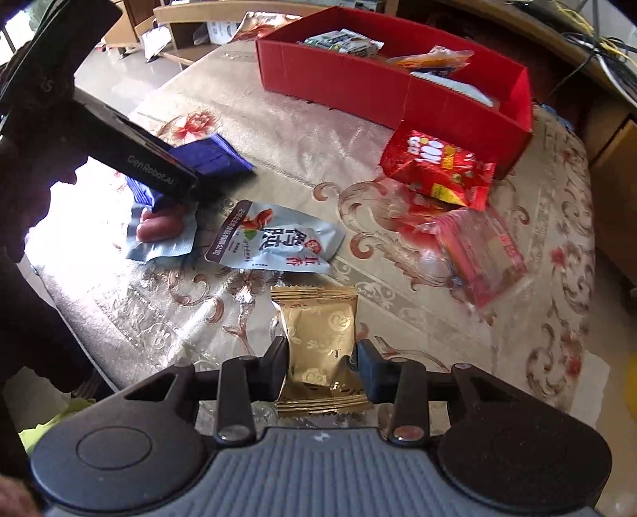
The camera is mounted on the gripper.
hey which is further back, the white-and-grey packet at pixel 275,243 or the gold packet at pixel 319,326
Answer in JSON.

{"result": "white-and-grey packet"}

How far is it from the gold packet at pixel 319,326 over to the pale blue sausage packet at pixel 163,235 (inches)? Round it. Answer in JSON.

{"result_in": 6}

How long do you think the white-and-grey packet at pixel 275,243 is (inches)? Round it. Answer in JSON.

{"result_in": 3}

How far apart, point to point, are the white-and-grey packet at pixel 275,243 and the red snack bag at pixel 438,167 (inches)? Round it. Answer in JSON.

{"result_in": 5}

